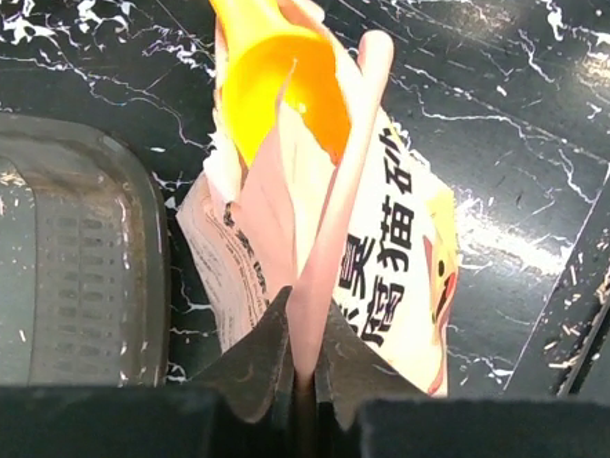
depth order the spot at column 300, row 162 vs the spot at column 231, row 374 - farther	the spot at column 300, row 162
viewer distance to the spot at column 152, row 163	387 mm
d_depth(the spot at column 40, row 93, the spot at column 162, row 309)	86 mm
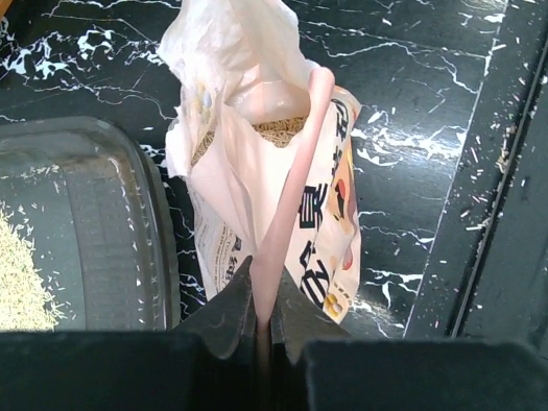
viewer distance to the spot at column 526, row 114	341 mm
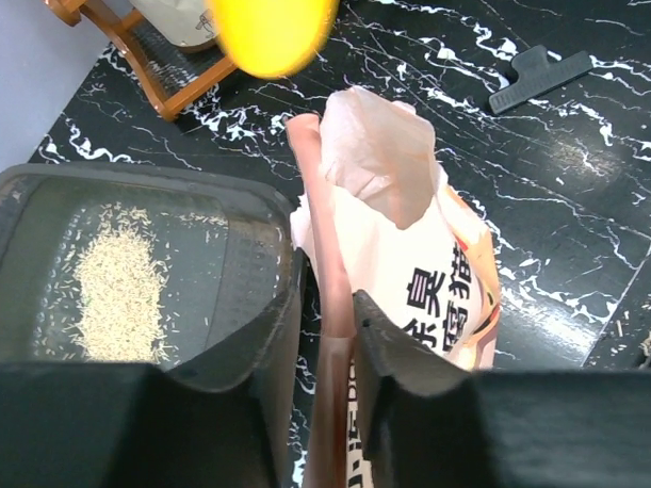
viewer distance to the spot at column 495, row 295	286 mm
